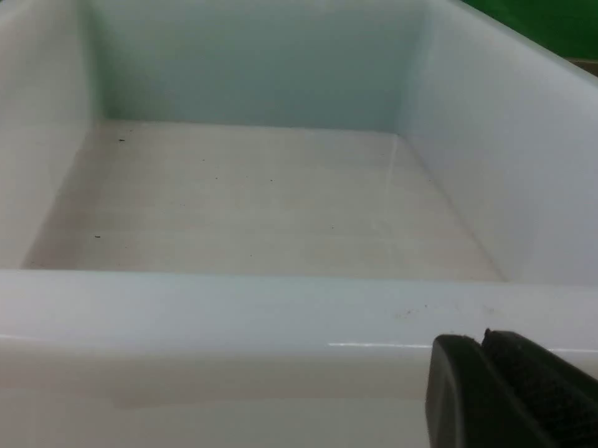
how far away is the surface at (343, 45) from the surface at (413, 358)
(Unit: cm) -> Approx. 47.7 centimeters.
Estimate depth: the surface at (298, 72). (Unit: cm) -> Approx. 57.8 centimeters.
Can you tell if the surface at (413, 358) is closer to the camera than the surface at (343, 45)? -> Yes.
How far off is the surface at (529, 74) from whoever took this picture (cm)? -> Approx. 39.4 centimeters.
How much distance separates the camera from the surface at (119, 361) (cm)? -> Approx. 13.8 centimeters.
